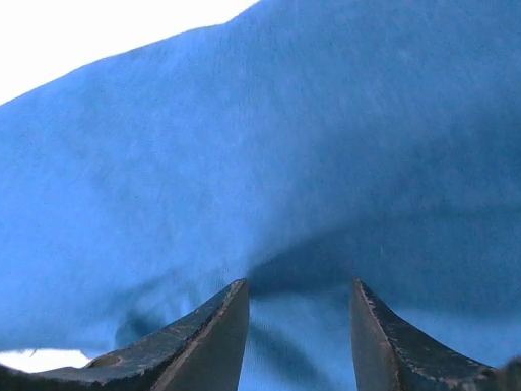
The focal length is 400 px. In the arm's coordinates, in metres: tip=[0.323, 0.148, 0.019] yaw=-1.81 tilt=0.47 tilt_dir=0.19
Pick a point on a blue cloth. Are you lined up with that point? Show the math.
Blue cloth: at (429, 149)
Spot straight below the gripper: (301, 282)
Error right in the picture: about 0.042 m
Error up in the picture: about 0.052 m
Picture right, in the arm's axes = (cos(yaw), sin(yaw)) = (cos(-1.81), sin(-1.81)) = (-0.237, -0.972)
Picture up, in the arm's axes = (-sin(yaw), cos(yaw)) = (0.972, -0.237)
Move = error right * picture right + error up * picture up = 0.042 * (-0.237, -0.972) + 0.052 * (0.972, -0.237) = (0.041, -0.053) m
Target = tip + move = (0.323, 0.148) + (0.041, -0.053) = (0.364, 0.095) m
Distance to move = sqrt(0.041^2 + (-0.053)^2) = 0.067 m
Lined up (within 0.02 m)? 0.067 >= 0.02, so no
